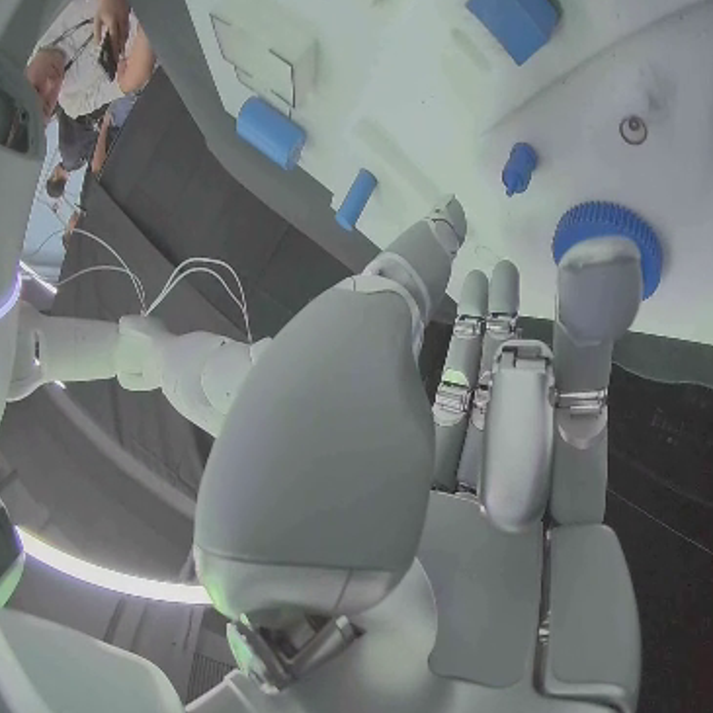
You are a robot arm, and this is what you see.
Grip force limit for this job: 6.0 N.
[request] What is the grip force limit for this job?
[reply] The grip force limit is 6.0 N.
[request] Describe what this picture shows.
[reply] A grey robot hand reaches toward a white table with several blue parts on it, while people stand in the background at the upper left.
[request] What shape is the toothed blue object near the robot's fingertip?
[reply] Round, like a disc
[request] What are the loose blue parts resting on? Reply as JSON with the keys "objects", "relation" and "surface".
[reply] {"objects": "blue parts", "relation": "on", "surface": "white table"}
[request] What's the depth of the blue gear located at (614, 227) in this frame in cm? Just the number.
[reply] 7.2
